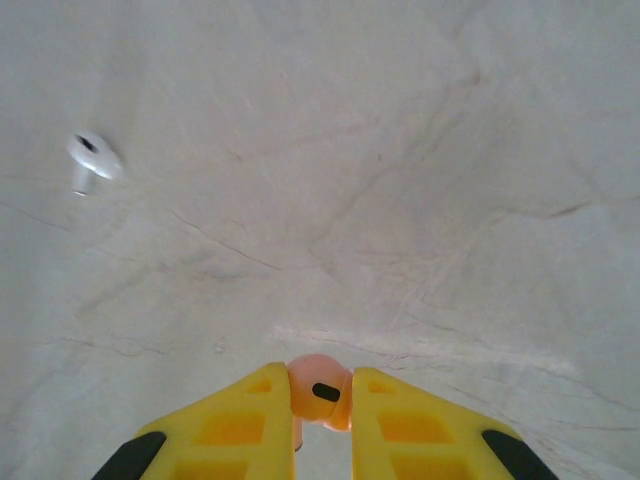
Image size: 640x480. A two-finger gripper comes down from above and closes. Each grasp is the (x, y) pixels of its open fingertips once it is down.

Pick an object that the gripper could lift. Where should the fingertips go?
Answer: [[89, 182], [121, 130]]

